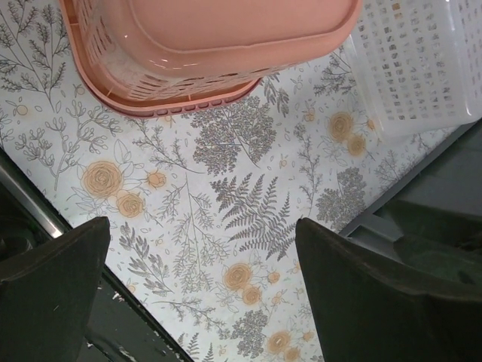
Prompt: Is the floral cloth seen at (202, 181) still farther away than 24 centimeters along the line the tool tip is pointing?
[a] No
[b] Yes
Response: a

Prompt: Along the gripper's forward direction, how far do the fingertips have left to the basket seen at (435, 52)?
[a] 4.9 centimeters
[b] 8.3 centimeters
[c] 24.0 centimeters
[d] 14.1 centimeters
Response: c

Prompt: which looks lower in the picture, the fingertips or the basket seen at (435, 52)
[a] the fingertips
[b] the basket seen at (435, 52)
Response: a

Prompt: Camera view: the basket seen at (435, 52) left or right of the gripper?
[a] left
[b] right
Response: b

